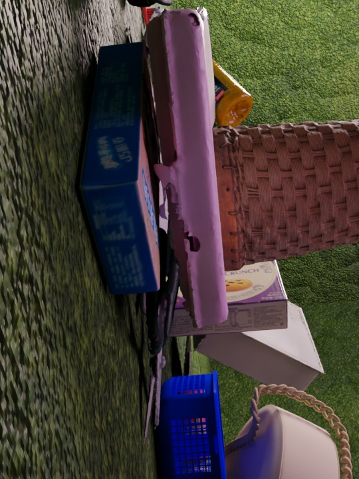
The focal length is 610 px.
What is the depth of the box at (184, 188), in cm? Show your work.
Endpoints: (176, 10), (200, 328)
Physical size ≈ 22.3 cm
Apparent size = √((200 - 176)² + (328 - 10)²) = 319 px
Distance = focal length · physical size / apparent size = 610 · 22.3 / 319 = 42.6 cm
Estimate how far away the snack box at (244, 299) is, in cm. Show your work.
Endpoints: (175, 304), (287, 295)
Physical size ≈ 13.7 cm
Apparent size = √((287 - 175)² + (304 - 295)²) = 112 px
Distance = focal length · physical size / apparent size = 610 · 13.7 / 112 = 74.6 cm
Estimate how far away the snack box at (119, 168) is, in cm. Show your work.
Endpoints: (104, 45), (125, 293)
Physical size ≈ 15.9 cm
Apparent size = √((125 - 104)² + (293 - 45)²) = 249 px
Distance = focal length · physical size / apparent size = 610 · 15.9 / 249 = 39.0 cm
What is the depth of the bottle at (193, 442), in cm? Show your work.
Endpoints: (191, 417), (195, 473)
Physical size ≈ 6.2 cm
Apparent size = √((195 - 191)² + (473 - 417)²) = 56 px
Distance = focal length · physical size / apparent size = 610 · 6.2 / 56 = 67.5 cm
